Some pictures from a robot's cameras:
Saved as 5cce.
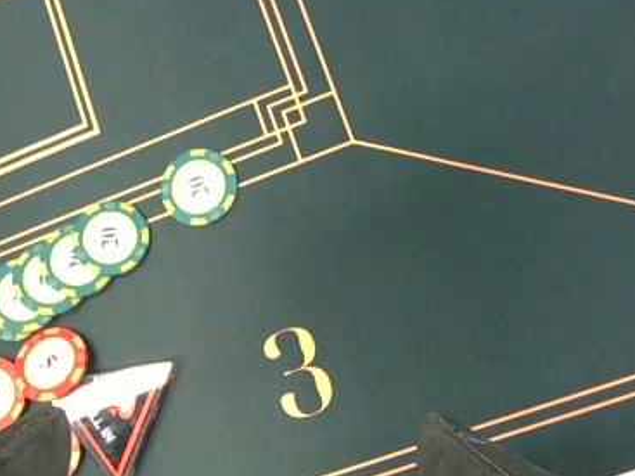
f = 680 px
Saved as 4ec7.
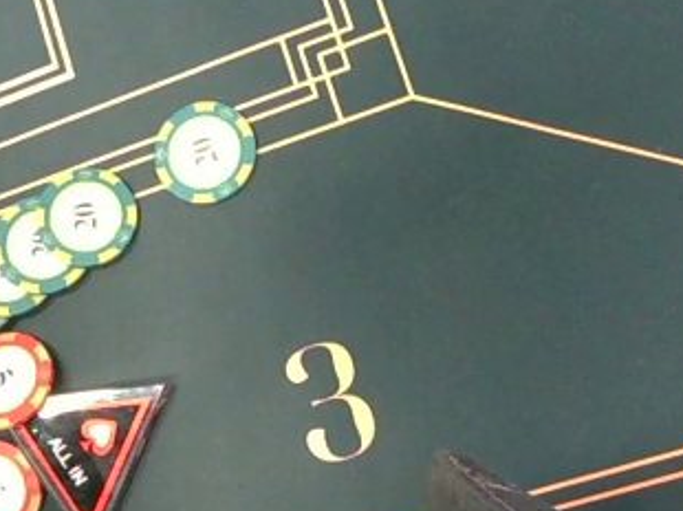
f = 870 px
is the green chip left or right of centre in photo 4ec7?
left
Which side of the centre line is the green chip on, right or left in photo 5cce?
left
